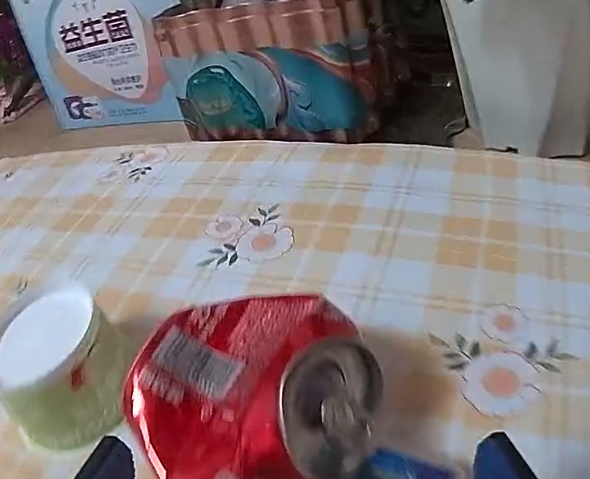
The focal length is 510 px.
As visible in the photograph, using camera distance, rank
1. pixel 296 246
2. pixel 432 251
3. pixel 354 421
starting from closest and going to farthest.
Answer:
pixel 354 421
pixel 432 251
pixel 296 246

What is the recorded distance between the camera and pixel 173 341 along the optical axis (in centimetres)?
21.0

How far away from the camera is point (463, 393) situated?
8.63 inches

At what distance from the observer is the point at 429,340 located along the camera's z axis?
0.812ft

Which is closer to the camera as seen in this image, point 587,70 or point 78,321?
point 78,321

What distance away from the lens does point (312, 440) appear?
15.2 centimetres

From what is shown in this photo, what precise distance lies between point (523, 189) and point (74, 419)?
317 mm

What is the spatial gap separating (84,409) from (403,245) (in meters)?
0.205

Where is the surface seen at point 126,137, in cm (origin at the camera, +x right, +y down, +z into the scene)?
(-21.0, -13.3, 61.0)

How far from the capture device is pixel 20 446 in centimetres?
23.5

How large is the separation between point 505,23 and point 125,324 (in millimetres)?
338

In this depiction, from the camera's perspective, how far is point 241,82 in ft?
1.461

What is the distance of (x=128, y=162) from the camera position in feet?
1.554

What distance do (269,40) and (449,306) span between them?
0.888ft

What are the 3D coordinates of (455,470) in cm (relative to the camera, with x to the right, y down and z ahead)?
(5.9, 8.3, 16.5)

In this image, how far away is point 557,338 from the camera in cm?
23.3

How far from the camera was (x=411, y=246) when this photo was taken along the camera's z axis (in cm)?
30.5

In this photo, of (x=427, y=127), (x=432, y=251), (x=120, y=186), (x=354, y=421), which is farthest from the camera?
(x=427, y=127)

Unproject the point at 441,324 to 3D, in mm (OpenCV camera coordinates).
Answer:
(76, 43, 255)

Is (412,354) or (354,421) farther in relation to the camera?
(412,354)

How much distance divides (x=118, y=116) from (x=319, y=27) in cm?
35.2

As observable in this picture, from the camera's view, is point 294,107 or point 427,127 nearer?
point 294,107

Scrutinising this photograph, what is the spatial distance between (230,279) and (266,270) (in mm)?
23
